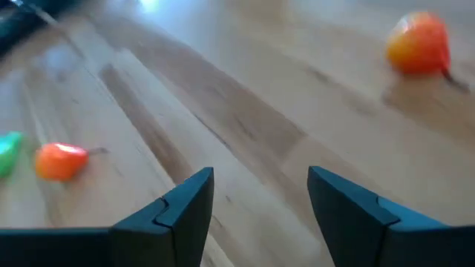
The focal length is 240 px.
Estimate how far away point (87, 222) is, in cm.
17.8
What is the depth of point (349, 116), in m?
0.15
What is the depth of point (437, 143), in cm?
12.9
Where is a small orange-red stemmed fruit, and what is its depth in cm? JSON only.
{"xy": [61, 158], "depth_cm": 19.1}
